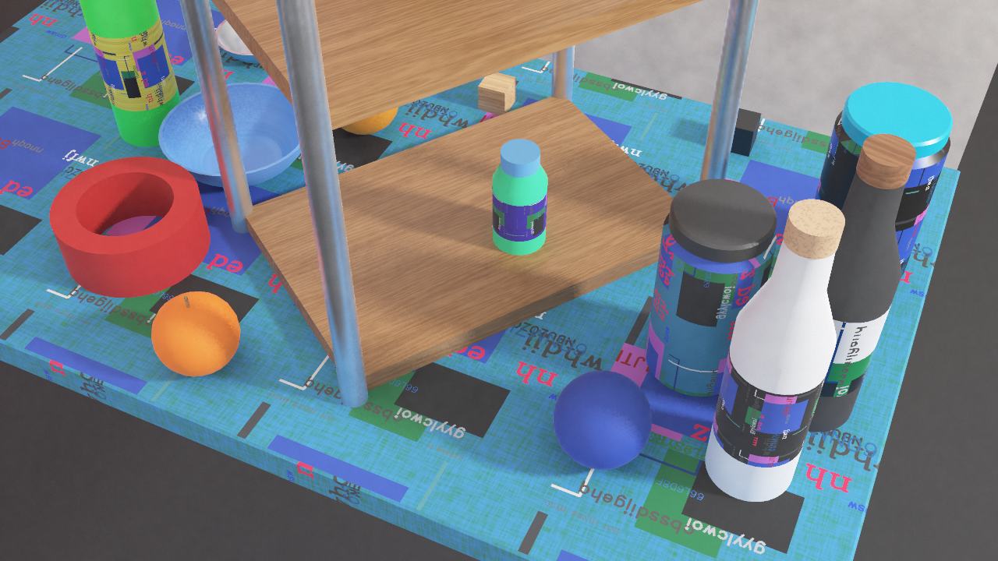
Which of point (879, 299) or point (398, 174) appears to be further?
point (398, 174)

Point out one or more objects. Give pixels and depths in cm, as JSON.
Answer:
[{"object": "bottle", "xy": [519, 199], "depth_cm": 84.8}, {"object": "block", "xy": [497, 93], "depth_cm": 102.9}]

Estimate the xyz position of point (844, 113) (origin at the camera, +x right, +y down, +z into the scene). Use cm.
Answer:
(24.9, -12.1, 80.9)

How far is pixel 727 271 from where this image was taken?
0.715 m

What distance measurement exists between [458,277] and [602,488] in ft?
0.689

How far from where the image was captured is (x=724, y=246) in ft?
2.311

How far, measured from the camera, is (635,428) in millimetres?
729

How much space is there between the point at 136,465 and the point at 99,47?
2.790ft

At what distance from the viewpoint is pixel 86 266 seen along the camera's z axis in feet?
2.830

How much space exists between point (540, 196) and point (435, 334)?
0.436ft

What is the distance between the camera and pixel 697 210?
72.7 cm

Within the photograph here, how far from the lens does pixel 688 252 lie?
722mm

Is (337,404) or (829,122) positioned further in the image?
(829,122)

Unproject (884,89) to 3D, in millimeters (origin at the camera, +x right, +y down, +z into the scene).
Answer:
(283, -140, 821)

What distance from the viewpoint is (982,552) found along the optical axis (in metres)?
1.527

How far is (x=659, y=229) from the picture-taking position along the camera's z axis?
911mm

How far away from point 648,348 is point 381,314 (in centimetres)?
20.1
